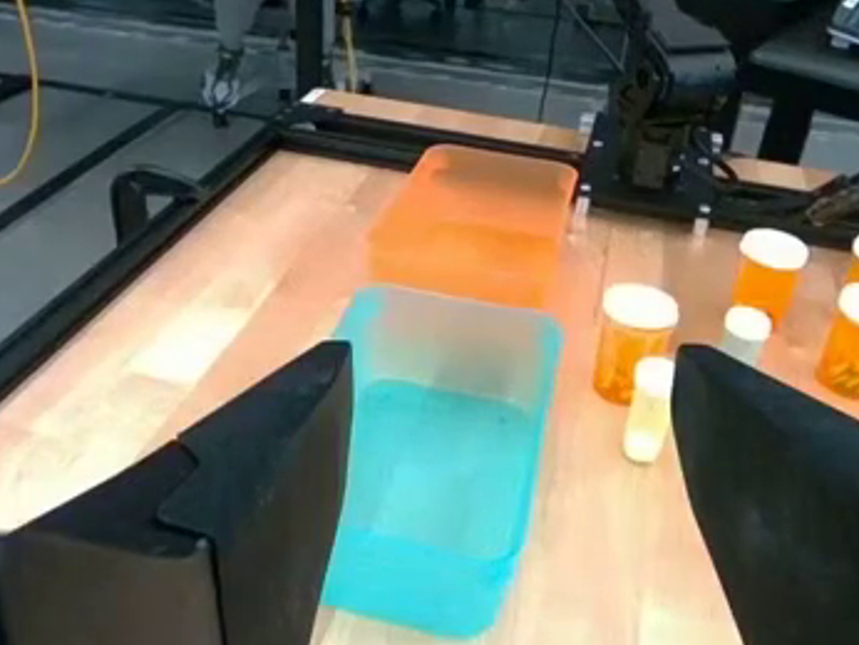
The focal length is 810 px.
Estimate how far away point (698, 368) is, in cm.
9.7
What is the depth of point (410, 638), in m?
0.37
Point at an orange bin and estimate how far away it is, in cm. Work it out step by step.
Pixel: (470, 229)
Endpoints: (387, 208), (561, 239)
Span in pixels = √((561 − 387)² + (239 − 208)²) = 177 px
Physical span ≈ 12.9 cm
Distance = focal length × physical span ÷ span in pixels = 810 × 12.9 ÷ 177 = 59.0 cm
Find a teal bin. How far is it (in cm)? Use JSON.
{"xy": [453, 358], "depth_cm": 51.1}
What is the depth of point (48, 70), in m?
3.22
